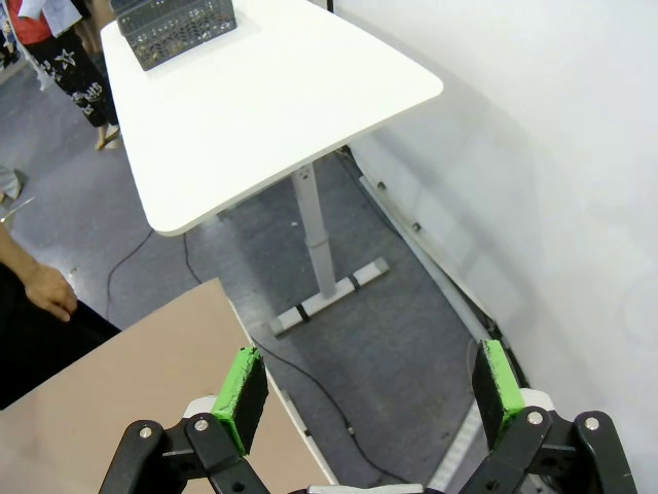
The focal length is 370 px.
1. Compute the depth of the point at 196,323 in camera coordinates. Answer in mm.
About 432 millimeters.
2. Find the depth of the point at 500,71. Answer in mm.
Somewhere near 588 millimeters.
3. Estimate depth: the point at 472,31. Answer in mm.
The camera is 589 millimeters from the point at 472,31.
